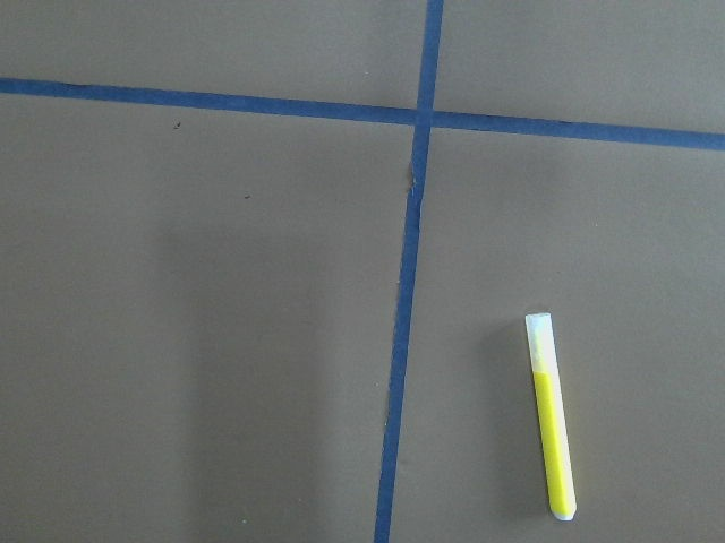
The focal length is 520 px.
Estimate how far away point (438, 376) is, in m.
0.34
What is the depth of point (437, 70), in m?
0.33
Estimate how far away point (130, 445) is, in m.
0.35
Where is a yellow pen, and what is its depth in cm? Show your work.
Pixel: (552, 430)
Endpoints: (537, 313), (564, 521)
Size in pixels = sqrt((564 - 537)^2 + (521 - 313)^2) = 210 px
Real size: about 13.4 cm
Distance = focal length * real size / size in pixels = 520 * 13.4 / 210 = 33.2 cm
